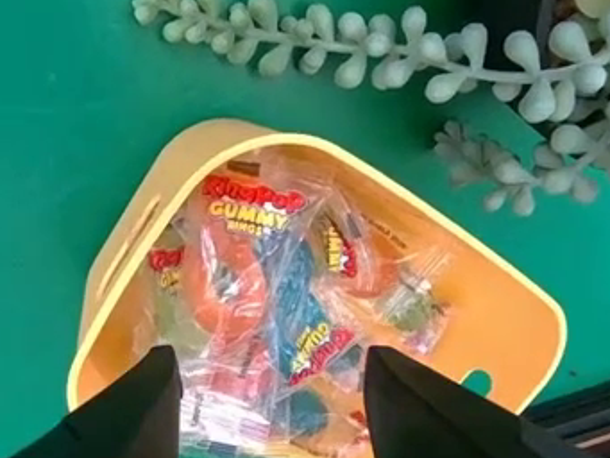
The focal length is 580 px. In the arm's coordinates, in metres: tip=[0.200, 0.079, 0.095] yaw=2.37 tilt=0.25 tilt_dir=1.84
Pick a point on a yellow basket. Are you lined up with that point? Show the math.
Yellow basket: at (505, 333)
Spot straight below the gripper: (219, 253)
Error right in the image: about 0.105 m
Error up in the image: about -0.047 m
Image right, in the arm's axes = (cos(yaw), sin(yaw)) = (cos(2.37), sin(2.37)) = (-0.717, 0.697)
Image up, in the arm's axes = (-sin(yaw), cos(yaw)) = (-0.697, -0.717)
Move = error right * image right + error up * image up = 0.105 * (-0.717, 0.697) + (-0.047) * (-0.697, -0.717) = (-0.043, 0.107) m
Target = tip + move = (0.200, 0.079) + (-0.043, 0.107) = (0.157, 0.186) m
Distance to move = sqrt((-0.043)^2 + 0.107^2) = 0.115 m
Lined up (within 0.02 m)? 0.115 >= 0.02, so no
